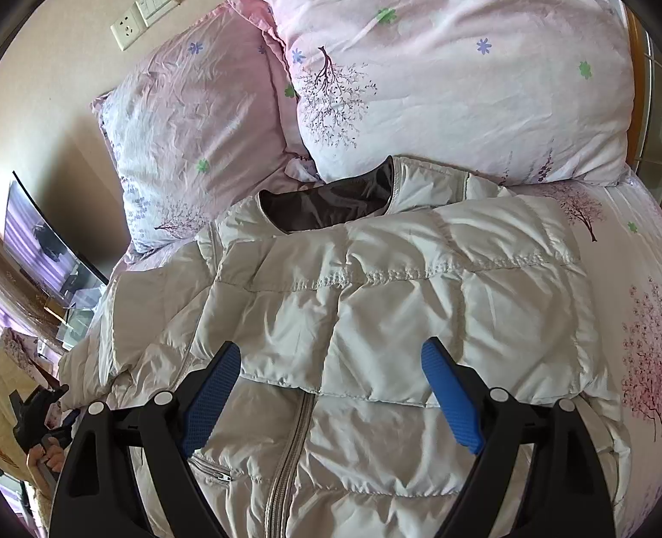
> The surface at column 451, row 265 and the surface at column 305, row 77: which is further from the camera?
The surface at column 305, row 77.
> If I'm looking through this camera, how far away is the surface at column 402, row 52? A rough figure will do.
21 cm.
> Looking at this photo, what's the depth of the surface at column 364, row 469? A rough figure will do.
12 cm.
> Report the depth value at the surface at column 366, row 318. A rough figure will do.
19 cm.
